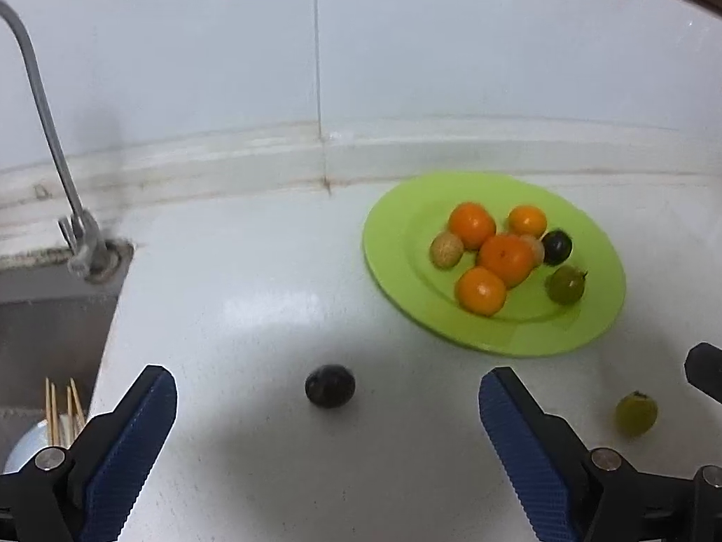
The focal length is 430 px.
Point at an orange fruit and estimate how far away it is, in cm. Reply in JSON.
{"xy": [482, 293], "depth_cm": 27.2}
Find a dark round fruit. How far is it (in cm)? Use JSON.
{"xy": [330, 385], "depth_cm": 22.9}
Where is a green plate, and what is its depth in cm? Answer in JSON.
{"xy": [400, 226], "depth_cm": 35.0}
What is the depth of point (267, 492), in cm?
20.1
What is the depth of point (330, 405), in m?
0.232
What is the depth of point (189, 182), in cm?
40.8
